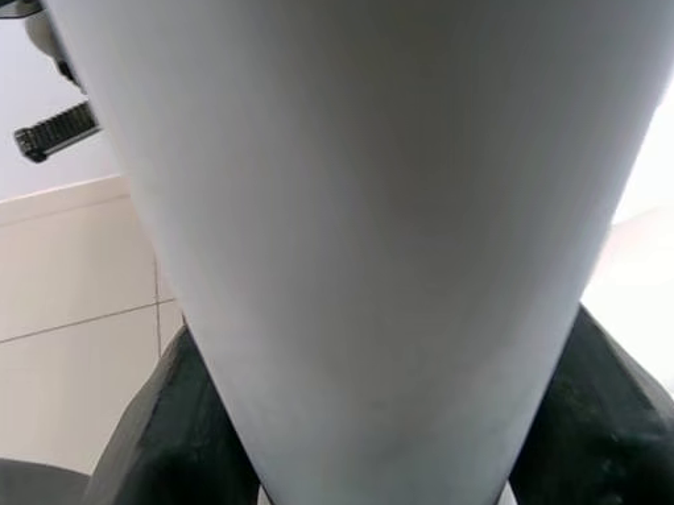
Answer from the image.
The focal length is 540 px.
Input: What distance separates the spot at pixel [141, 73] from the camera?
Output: 5 centimetres
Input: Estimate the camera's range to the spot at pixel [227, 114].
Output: 5 centimetres
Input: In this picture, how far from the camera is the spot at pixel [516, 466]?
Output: 7 centimetres
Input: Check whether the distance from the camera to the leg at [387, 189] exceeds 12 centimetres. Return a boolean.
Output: false
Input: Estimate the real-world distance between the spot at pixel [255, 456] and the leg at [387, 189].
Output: 4 centimetres
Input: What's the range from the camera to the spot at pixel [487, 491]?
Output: 7 centimetres
